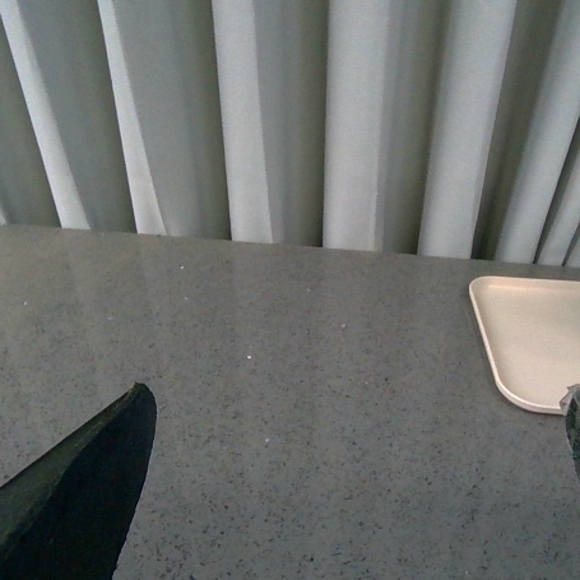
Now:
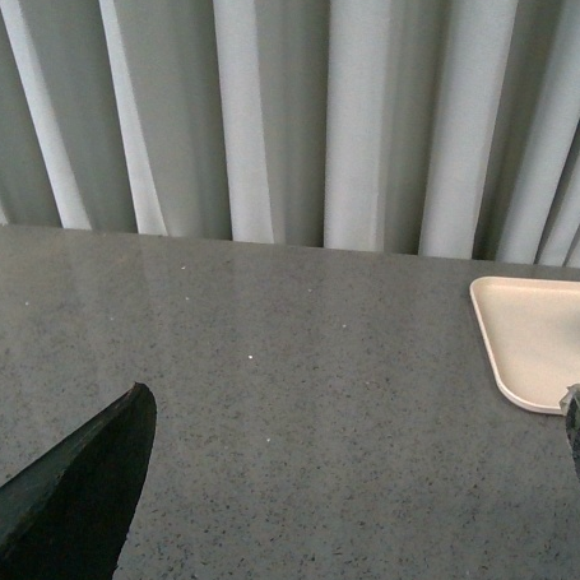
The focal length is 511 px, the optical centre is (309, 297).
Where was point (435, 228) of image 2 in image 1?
[434, 228]
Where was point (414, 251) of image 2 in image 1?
[414, 251]
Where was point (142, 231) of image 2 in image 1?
[140, 230]
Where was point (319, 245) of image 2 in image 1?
[318, 244]
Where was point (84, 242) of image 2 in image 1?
[83, 242]
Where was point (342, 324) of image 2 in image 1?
[341, 324]
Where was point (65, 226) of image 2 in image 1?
[64, 225]
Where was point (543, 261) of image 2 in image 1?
[542, 261]
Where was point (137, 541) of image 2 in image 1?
[135, 541]
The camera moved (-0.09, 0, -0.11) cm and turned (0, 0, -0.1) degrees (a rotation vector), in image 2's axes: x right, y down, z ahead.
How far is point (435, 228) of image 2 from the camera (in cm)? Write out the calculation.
In image 1: (434, 228)
Lens distortion: small
Without the rotation = (434, 228) rotated by (0, 0, 0.1) degrees = (434, 228)
Shift in x = 434 - 435 = -1 px, too small to triangulate
Depth by eye ≈ 66.1 cm
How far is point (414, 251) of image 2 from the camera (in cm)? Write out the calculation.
In image 1: (414, 251)
Lens distortion: small
Without the rotation = (414, 251) rotated by (0, 0, 0.1) degrees = (414, 251)
Shift in x = 414 - 414 = 0 px, too small to triangulate
Depth by eye ≈ 71.8 cm
